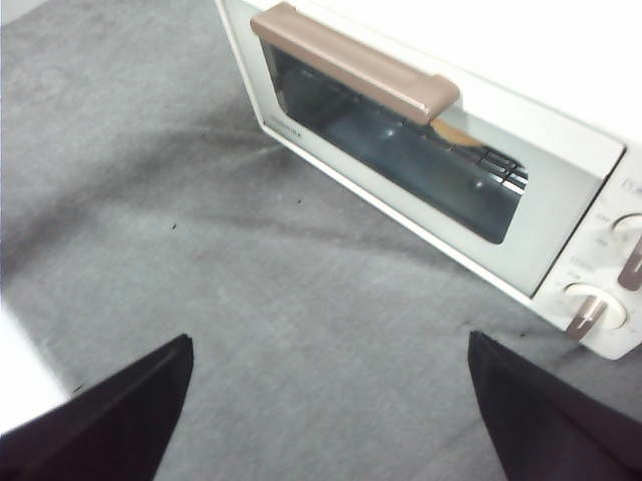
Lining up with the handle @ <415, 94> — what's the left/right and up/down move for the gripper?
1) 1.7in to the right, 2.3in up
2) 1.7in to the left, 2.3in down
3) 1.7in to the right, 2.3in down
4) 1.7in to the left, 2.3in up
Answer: 1)
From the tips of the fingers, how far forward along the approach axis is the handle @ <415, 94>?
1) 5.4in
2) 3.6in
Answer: 1)
